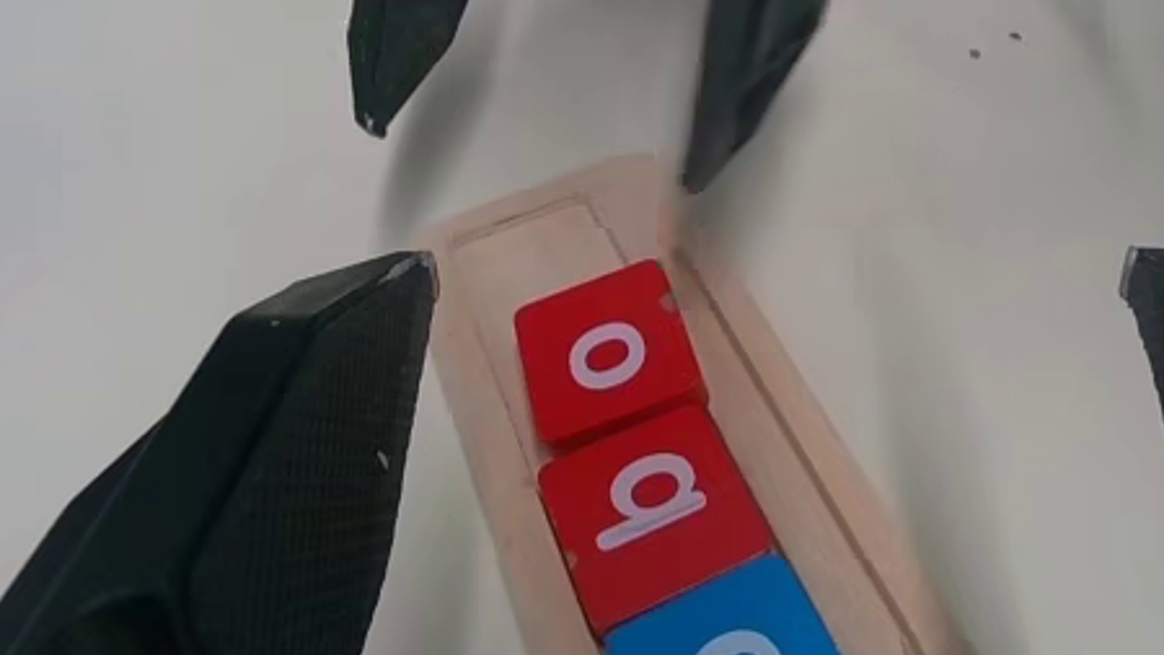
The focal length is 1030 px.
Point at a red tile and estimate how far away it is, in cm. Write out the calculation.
Position in the image: (655, 511)
Edges: (566, 554), (735, 470)
Size in pixels = √((735 - 566)² + (554 - 470)²) = 189 px
Real size ≈ 3.2 cm
Distance = focal length × real size / size in pixels = 1030 × 3.2 / 189 = 17.4 cm
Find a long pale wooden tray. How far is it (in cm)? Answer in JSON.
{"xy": [580, 226], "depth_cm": 23.0}
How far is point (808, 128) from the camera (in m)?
0.247
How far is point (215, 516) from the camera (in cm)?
6.1
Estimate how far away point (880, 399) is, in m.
0.193
